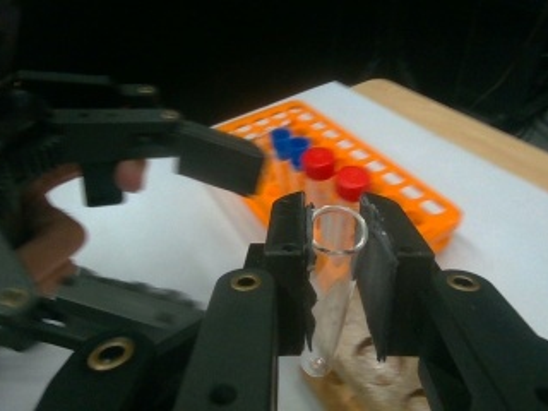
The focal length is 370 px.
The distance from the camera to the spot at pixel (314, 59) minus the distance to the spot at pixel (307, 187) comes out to 1.07 metres.
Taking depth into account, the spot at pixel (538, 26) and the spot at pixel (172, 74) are 1.14 metres apart.
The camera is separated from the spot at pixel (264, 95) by 1.21 metres.
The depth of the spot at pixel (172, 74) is 0.99 metres.
